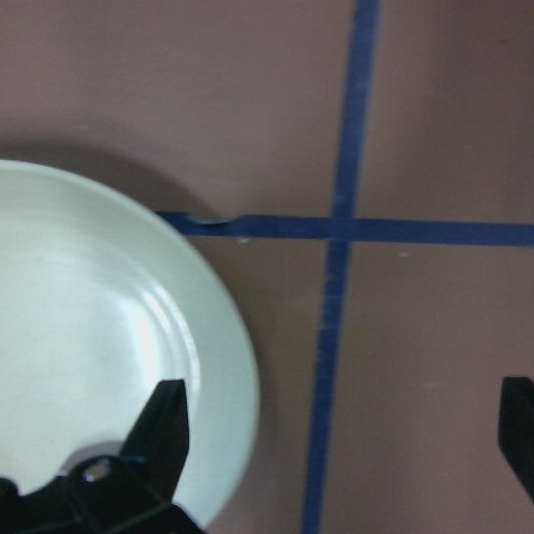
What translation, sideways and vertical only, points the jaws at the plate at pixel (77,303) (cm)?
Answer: left by 11 centimeters; up by 1 centimeter
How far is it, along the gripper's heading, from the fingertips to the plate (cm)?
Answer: 6 centimeters
